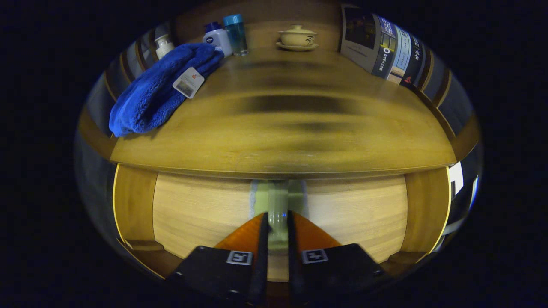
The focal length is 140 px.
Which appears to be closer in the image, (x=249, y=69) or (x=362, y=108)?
(x=362, y=108)

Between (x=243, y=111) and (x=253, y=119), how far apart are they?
0.017 meters

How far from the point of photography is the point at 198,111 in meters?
0.124

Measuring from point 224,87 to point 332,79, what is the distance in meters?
0.132

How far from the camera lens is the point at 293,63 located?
0.165m

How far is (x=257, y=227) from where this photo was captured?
105mm

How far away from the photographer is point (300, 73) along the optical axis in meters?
0.145

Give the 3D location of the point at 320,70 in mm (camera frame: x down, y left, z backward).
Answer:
(-140, -58, -149)

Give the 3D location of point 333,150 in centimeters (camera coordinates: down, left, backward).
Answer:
(-0.7, -3.9, -9.2)

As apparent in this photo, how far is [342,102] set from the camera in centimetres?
11.5

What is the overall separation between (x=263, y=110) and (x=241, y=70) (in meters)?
0.122

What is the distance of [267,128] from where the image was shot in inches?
4.12

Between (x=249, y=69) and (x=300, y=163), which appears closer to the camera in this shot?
(x=300, y=163)

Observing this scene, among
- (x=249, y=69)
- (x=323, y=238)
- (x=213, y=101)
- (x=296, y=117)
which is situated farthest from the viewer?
(x=249, y=69)

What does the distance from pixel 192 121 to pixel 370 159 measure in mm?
163

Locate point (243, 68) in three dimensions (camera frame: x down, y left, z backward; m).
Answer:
(-0.160, 0.052, -0.167)

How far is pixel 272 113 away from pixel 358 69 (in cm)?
20.2

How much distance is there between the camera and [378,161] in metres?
0.086

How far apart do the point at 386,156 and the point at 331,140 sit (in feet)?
0.165

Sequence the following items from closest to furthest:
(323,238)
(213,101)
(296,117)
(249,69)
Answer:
(323,238) < (296,117) < (213,101) < (249,69)

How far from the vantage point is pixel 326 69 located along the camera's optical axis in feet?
0.498

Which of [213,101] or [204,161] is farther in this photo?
[213,101]

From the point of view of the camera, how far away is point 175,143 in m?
0.107
